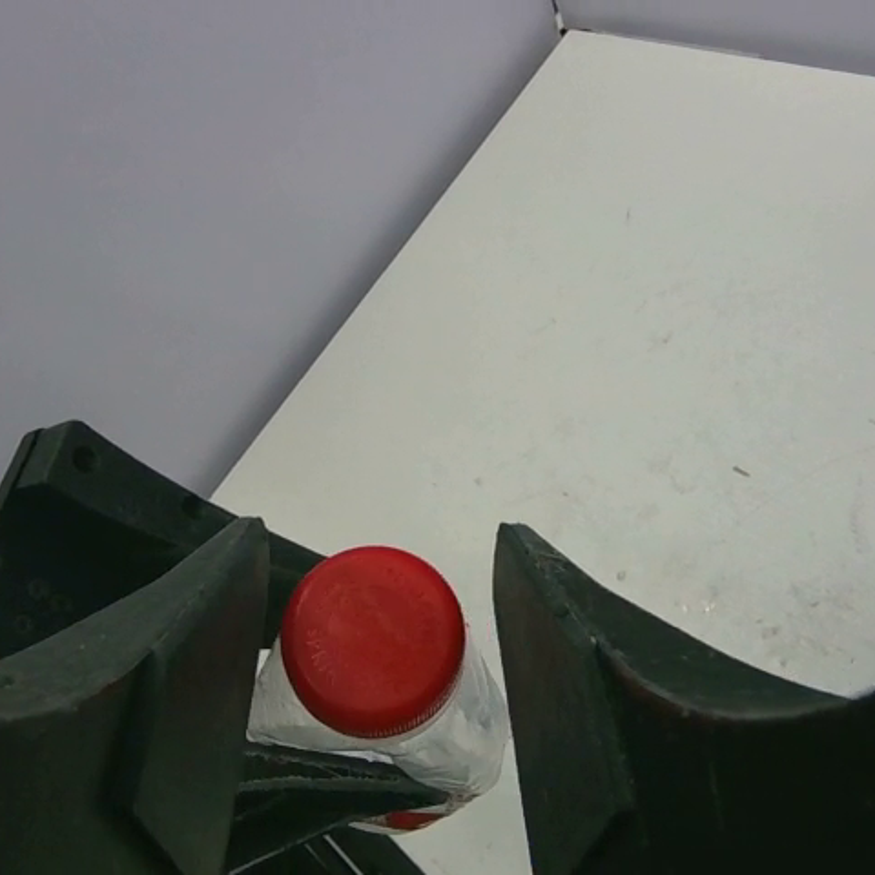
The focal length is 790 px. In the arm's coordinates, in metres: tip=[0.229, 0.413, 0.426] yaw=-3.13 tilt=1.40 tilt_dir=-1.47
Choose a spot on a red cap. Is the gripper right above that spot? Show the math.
Red cap: pixel (374, 618)
Spot straight below the gripper: (692, 767)
Error right in the image ≈ 0.004 m
Error up in the image ≈ -0.019 m (measured parallel to the ground, though from here the point appears above the landing spot)
Image right, in the arm's axes = (cos(yaw), sin(yaw)) = (cos(-3.13), sin(-3.13)) = (-1.000, -0.012)
Image up, in the arm's axes = (-sin(yaw), cos(yaw)) = (0.012, -1.000)
Move = error right × image right + error up × image up = 0.004 × (-1.000, -0.012) + (-0.019) × (0.012, -1.000) = (-0.004, 0.019) m
Target = tip + move = (0.229, 0.413) + (-0.004, 0.019) = (0.225, 0.432) m
Length of the move = √((-0.004)² + 0.019²) = 0.019 m
Lined up (within 0.02 m)? 0.019 < 0.02, so yes
